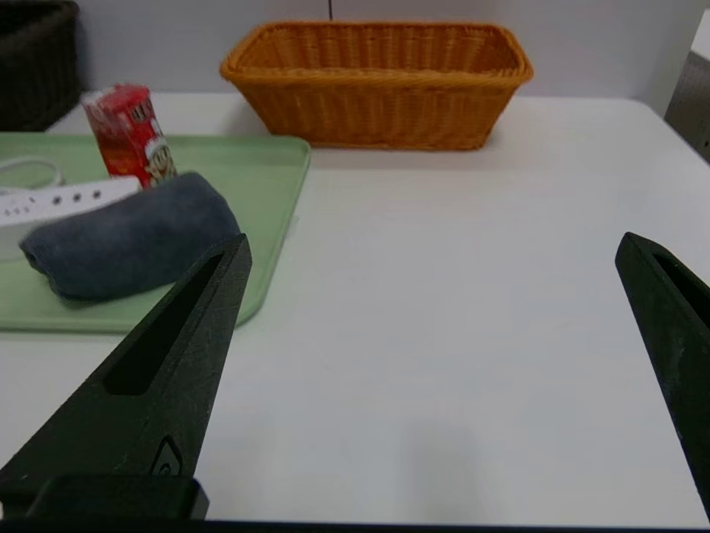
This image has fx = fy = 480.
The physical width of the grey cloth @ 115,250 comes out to 6 cm.
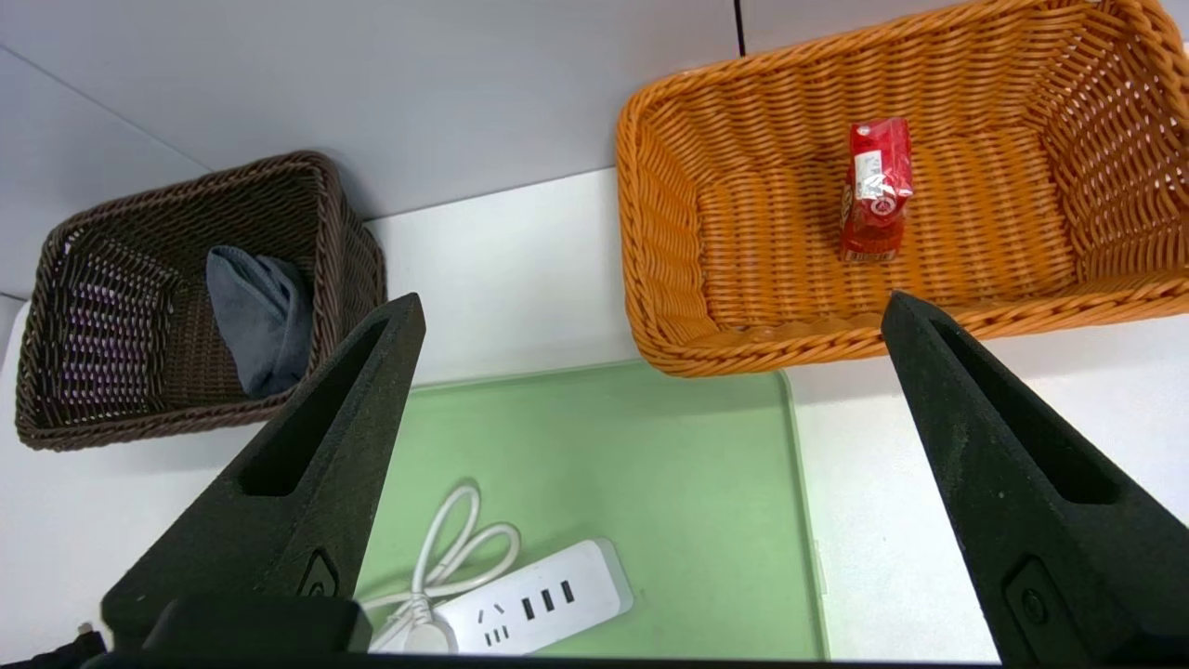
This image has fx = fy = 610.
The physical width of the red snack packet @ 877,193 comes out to 3 cm.
